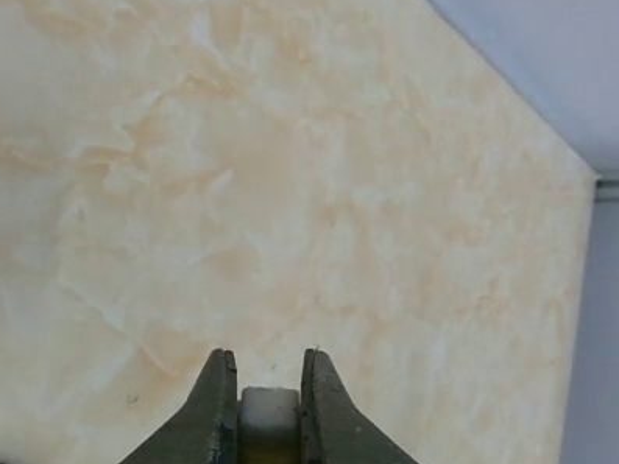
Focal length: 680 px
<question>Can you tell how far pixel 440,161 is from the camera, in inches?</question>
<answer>18 in</answer>
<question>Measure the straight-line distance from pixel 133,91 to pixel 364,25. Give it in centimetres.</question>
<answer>17 cm</answer>
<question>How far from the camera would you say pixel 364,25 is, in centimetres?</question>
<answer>39 cm</answer>
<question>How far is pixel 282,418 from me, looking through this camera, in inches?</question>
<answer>5 in</answer>
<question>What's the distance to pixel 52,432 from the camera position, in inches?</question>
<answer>10 in</answer>
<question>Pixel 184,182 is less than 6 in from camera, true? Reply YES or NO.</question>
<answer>NO</answer>
